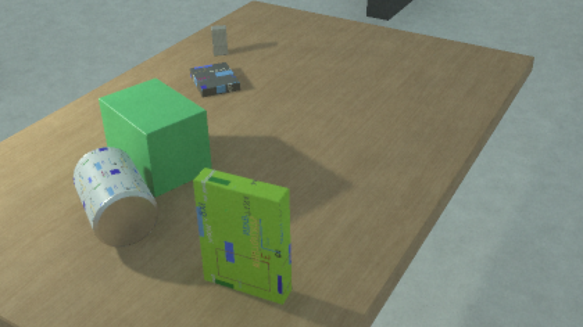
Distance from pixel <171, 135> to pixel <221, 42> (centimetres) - 40.0cm
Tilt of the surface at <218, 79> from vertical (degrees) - 88 deg
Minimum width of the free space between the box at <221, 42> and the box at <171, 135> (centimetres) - 27.0cm
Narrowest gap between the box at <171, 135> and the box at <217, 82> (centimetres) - 11.9cm
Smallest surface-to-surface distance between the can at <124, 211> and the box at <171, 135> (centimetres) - 0.7cm
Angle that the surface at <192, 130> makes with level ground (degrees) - 90 deg
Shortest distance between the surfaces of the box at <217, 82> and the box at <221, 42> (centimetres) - 5.9cm
